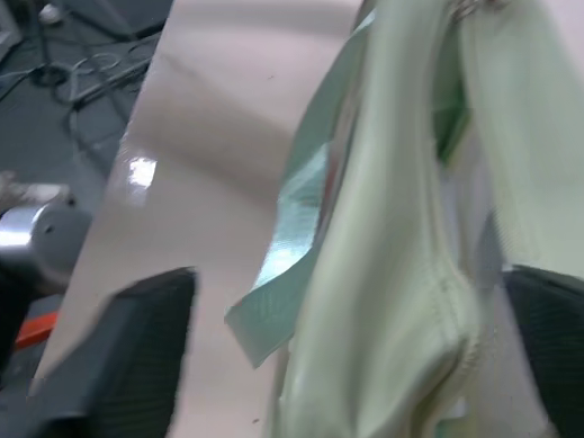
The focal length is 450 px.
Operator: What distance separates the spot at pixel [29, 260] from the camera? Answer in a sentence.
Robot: The spot at pixel [29, 260] is at a depth of 16.4 inches.
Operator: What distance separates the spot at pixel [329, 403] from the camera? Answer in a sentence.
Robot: The spot at pixel [329, 403] is at a depth of 3.0 inches.
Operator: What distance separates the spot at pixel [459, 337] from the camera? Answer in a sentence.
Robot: The spot at pixel [459, 337] is at a depth of 3.5 inches.
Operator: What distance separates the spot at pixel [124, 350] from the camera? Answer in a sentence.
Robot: The spot at pixel [124, 350] is at a depth of 2.6 inches.
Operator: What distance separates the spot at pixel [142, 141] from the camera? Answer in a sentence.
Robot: The spot at pixel [142, 141] is at a depth of 13.4 inches.
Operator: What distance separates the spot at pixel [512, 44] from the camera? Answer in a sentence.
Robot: The spot at pixel [512, 44] is at a depth of 6.1 inches.
